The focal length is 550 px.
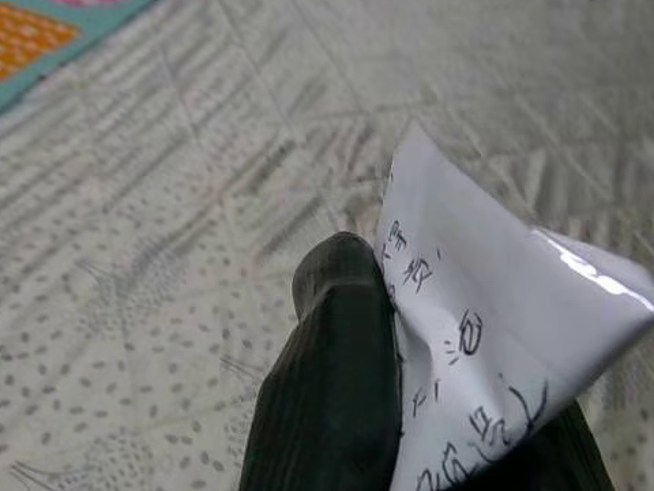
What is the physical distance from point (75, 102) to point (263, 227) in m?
0.260

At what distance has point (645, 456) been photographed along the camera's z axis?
0.399m

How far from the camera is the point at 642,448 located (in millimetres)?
403

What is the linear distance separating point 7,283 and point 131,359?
124mm

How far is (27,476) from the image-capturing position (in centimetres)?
35.8

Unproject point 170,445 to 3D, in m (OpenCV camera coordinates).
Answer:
(-0.104, 0.133, 0.376)

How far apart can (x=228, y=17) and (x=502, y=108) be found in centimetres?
36.9

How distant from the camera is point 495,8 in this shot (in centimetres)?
80.3

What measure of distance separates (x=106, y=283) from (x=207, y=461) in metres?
0.169

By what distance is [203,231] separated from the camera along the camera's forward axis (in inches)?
19.40

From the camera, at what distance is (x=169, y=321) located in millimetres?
434

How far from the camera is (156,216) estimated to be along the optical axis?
1.633 feet

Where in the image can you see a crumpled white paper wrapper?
(502,323)

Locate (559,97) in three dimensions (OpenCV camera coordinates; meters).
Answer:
(0.290, -0.185, 0.677)

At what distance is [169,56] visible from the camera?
654mm

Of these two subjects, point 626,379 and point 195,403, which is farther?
point 626,379

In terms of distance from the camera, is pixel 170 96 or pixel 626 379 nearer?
pixel 626 379

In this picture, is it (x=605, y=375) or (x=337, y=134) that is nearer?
(x=605, y=375)
